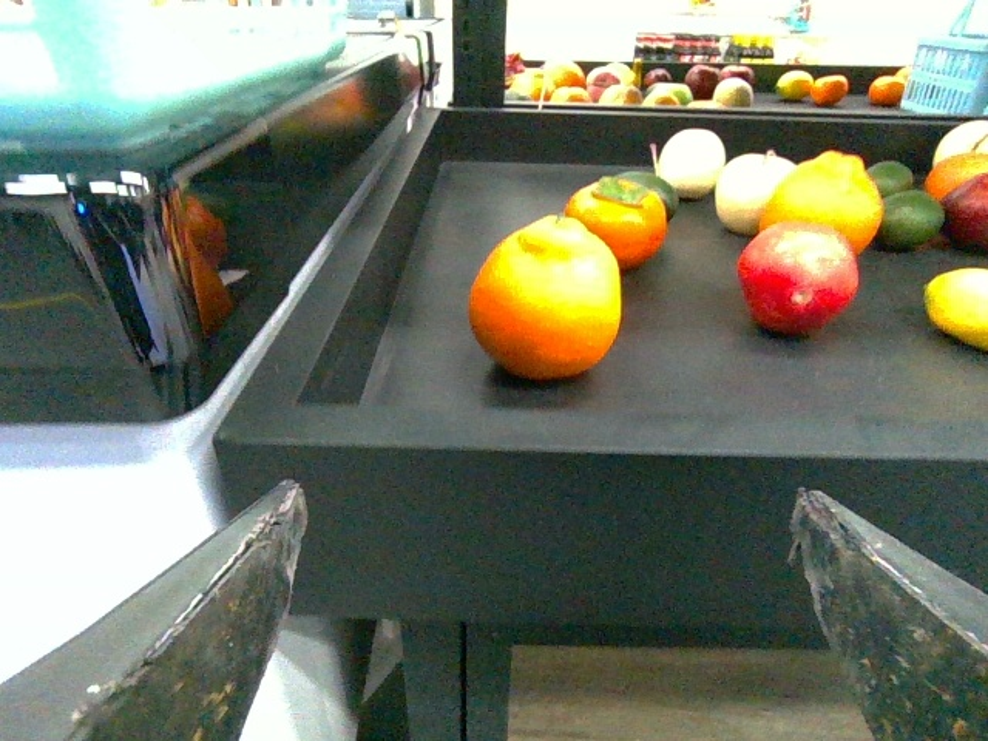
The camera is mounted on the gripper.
how far left-right is the lemon at (x=954, y=294) relative to the hand

30.7cm to the right to line up with the lemon at (x=954, y=294).

